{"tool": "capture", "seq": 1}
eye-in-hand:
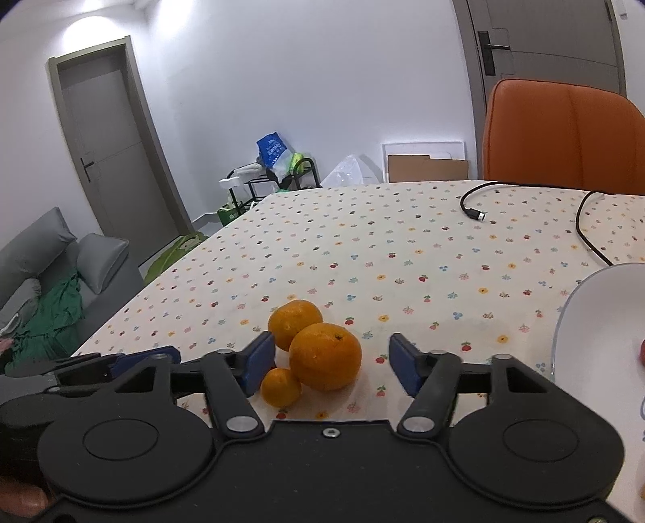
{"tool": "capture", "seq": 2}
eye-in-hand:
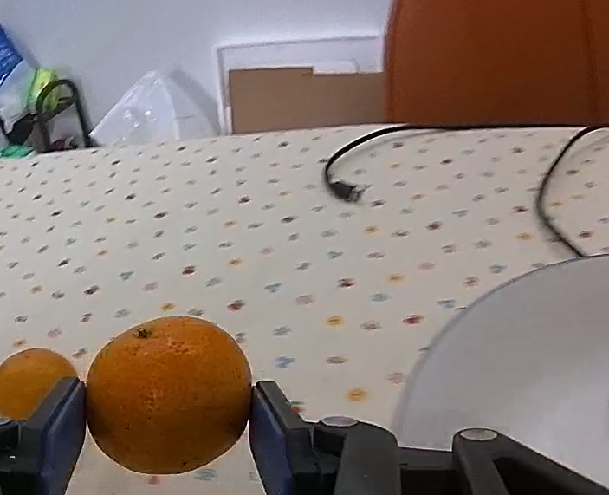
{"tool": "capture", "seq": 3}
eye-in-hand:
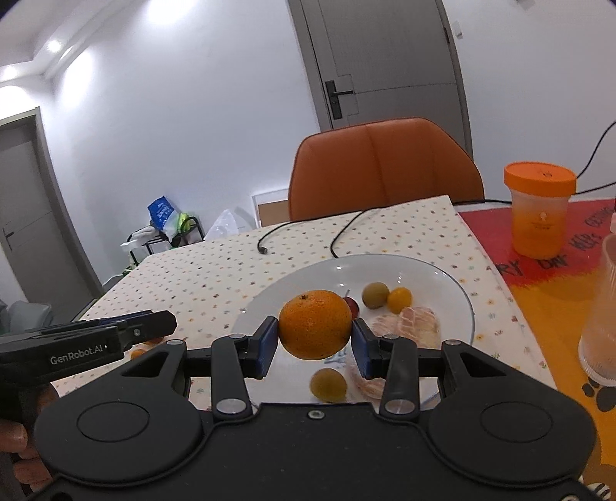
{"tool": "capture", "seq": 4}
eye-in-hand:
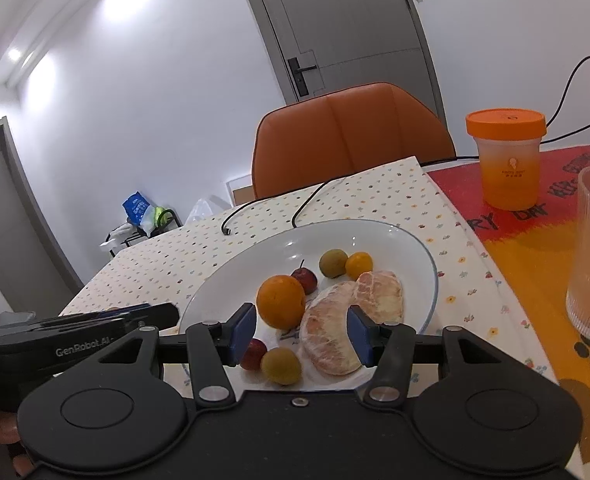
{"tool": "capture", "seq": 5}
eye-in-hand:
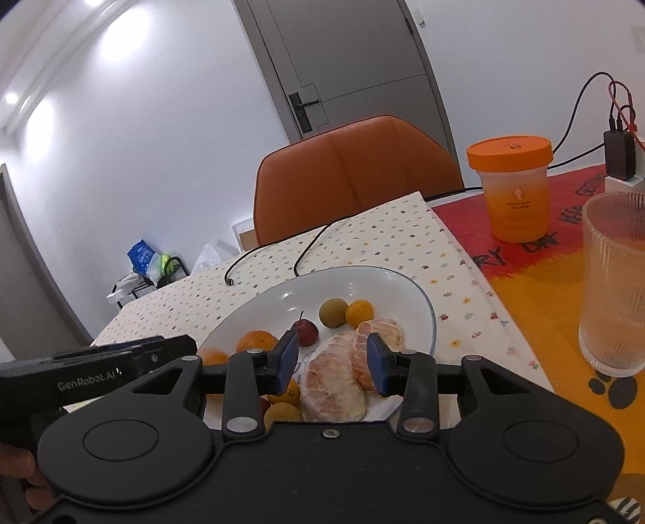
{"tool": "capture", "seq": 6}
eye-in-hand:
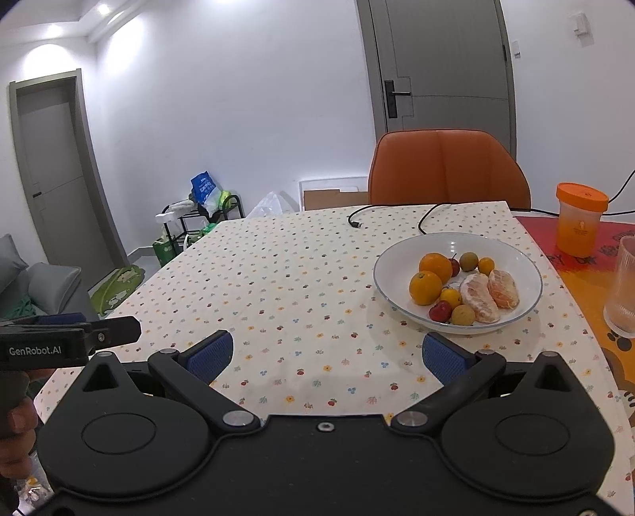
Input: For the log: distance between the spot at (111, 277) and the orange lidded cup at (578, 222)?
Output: 3161 mm
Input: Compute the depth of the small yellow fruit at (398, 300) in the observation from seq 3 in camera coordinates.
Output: 261 mm
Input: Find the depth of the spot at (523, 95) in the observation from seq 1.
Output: 397 mm
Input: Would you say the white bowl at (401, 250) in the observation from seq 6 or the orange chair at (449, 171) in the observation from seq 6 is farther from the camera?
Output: The orange chair
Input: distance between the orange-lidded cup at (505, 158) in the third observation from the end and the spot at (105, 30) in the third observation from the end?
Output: 2406 mm
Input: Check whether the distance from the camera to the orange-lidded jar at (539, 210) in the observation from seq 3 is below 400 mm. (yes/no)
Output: Yes
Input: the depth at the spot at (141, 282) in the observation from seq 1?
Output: 1405 mm
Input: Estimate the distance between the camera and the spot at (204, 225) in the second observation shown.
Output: 406 mm
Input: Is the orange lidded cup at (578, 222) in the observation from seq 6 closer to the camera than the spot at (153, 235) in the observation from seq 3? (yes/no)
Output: Yes
